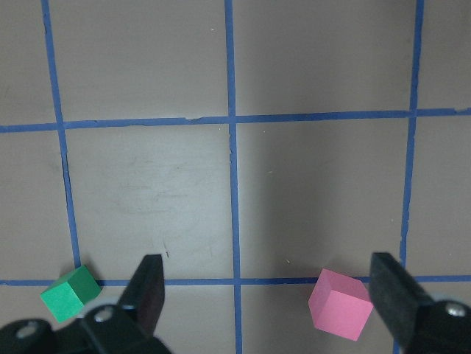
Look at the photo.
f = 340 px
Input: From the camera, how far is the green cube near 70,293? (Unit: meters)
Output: Around 0.468 meters
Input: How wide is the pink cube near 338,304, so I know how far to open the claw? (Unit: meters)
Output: Around 0.086 meters
